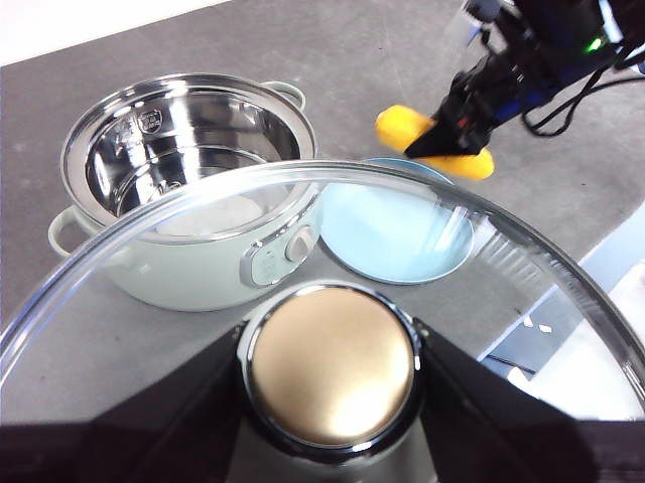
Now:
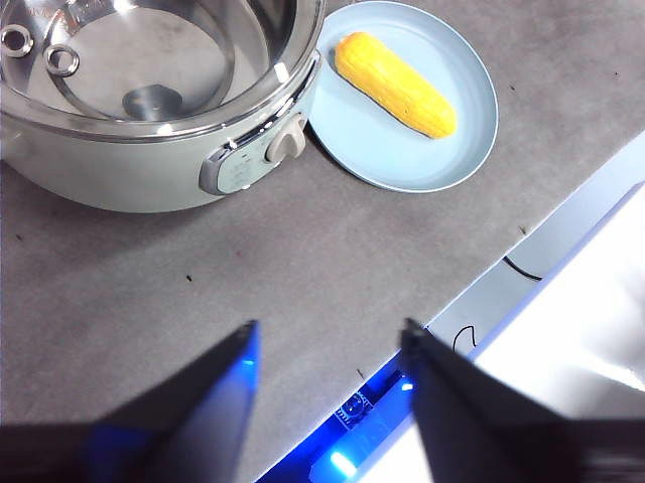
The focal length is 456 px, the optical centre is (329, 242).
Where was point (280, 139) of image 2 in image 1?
[294, 241]
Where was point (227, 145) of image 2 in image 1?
[255, 244]
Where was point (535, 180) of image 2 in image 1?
[523, 270]
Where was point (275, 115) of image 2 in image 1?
[287, 225]
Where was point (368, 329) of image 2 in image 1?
hidden
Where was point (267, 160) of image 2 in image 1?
[288, 259]
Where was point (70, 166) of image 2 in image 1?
[155, 270]
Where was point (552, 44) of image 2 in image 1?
[521, 171]
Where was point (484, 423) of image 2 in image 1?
on the gripper
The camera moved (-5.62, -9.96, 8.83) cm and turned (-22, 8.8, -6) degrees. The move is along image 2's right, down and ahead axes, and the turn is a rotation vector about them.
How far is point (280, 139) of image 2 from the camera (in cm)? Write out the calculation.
In image 1: (294, 241)
Lens distortion: small
Without the rotation = (294, 241) rotated by (22, -8.8, 6) degrees = (226, 46)
Shift in y = 46 - 139 = -93 px
Pixels from centre = 46 - 242 = -196 px
Depth = (focal length * move down - pixels from centre * move ahead) / shift = (456 * (-9.96) - (-196) * 8.83) / (-93) = (-4541.76 - (-1730.68)) / (-93) = -2811.08 / (-93) = 30.2 cm
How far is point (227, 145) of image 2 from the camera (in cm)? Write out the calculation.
In image 1: (255, 244)
Lens distortion: small
Without the rotation = (255, 244) rotated by (22, -8.8, 6) degrees = (181, 43)
Shift in y = 43 - 145 = -102 px
Pixels from centre = 43 - 242 = -199 px
Depth = (focal length * move down - pixels from centre * move ahead) / shift = (456 * (-9.96) - (-199) * 8.83) / (-102) = (-4541.76 - (-1757.17)) / (-102) = -2784.59 / (-102) = 27.3 cm
